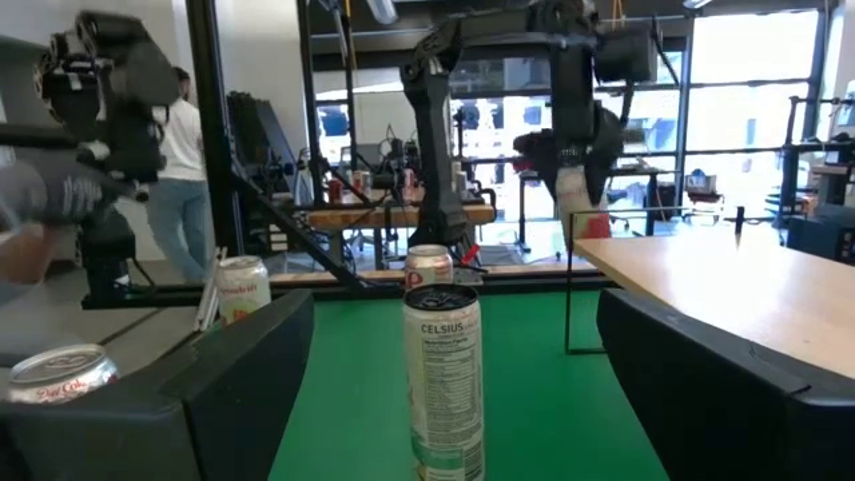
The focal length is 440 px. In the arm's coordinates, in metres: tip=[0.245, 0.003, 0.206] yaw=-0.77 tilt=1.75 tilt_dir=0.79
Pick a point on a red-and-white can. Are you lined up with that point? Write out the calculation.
Red-and-white can: at (63, 373)
Going straight down, the gripper lands: below the picture
Error right in the picture ~ -0.272 m
Error up in the picture ~ 0.182 m
Picture right, in the arm's axes = (cos(yaw), sin(yaw)) = (cos(-0.77), sin(-0.77)) = (0.718, -0.696)
Picture up, in the arm's axes = (-sin(yaw), cos(yaw)) = (0.696, 0.718)
Move = error right * picture right + error up * picture up = -0.272 * (0.718, -0.696) + 0.182 * (0.696, 0.718) = (-0.069, 0.320) m
Goal = tip + move = (0.245, 0.003) + (-0.069, 0.320) = (0.176, 0.323) m
Length of the move = sqrt((-0.069)**2 + 0.320**2) = 0.327 m
Lined up (within 0.02 m)? 0.327 >= 0.02, so no
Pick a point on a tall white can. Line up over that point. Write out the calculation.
Tall white can: at (441, 305)
Going straight down, the gripper lands: below the picture
Error right in the picture ~ -0.001 m
Error up in the picture ~ 0.161 m
Picture right, in the arm's axes = (cos(yaw), sin(yaw)) = (cos(-0.77), sin(-0.77)) = (0.718, -0.696)
Picture up, in the arm's axes = (-sin(yaw), cos(yaw)) = (0.696, 0.718)
Move = error right * picture right + error up * picture up = -0.001 * (0.718, -0.696) + 0.161 * (0.696, 0.718) = (0.111, 0.116) m
Goal = tip + move = (0.245, 0.003) + (0.111, 0.116) = (0.356, 0.119) m
Length of the move = sqrt(0.111**2 + 0.116**2) = 0.161 m
Lined up before the move (within 0.02 m)? 0.161 >= 0.02, so no
